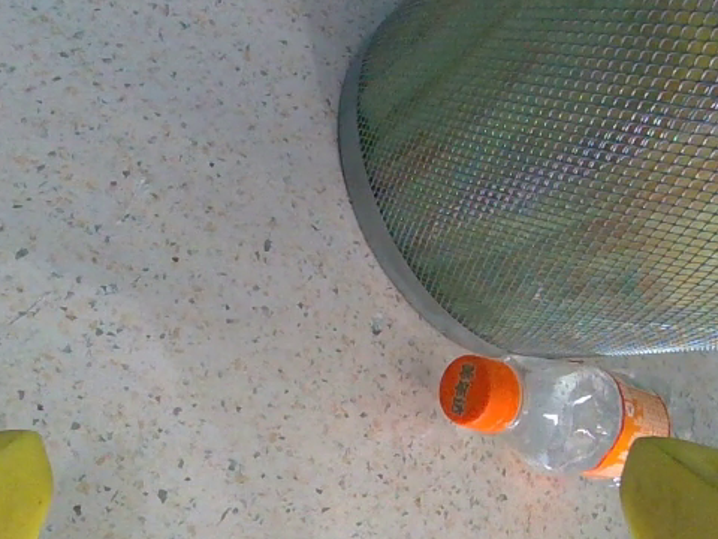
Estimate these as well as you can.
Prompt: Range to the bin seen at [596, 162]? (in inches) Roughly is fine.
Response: 8

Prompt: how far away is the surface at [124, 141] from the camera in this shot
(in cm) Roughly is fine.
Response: 22

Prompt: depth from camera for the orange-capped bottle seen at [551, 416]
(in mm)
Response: 260

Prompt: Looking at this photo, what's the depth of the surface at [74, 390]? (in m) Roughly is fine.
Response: 0.19

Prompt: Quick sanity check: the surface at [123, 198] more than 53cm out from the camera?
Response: nope

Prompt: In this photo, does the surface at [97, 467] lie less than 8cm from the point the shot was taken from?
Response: nope

